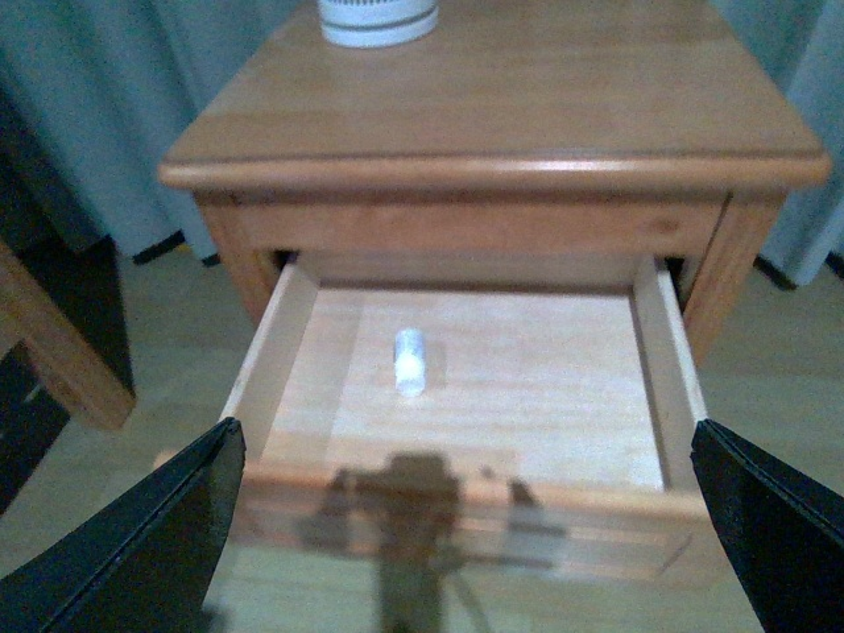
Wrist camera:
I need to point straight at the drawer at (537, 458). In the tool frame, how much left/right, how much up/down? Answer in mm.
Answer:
right: 89, down: 252
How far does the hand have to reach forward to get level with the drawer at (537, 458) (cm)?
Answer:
25.2
